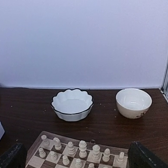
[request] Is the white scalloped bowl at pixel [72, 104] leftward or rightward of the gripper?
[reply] left
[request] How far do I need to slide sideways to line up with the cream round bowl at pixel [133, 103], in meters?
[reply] right: 0.198 m
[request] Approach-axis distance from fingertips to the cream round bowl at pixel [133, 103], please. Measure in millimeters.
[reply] 328 mm
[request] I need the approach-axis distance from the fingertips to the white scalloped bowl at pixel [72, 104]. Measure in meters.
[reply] 0.367 m
